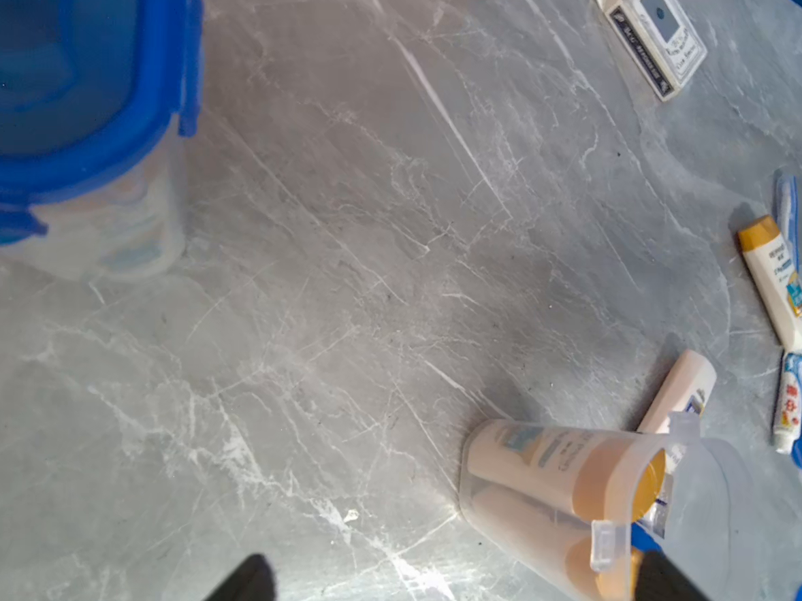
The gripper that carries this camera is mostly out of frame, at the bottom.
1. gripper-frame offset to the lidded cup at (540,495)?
right by 1.5 in, down by 2.9 in, forward by 3.5 in
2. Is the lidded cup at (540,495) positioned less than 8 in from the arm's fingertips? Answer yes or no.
yes
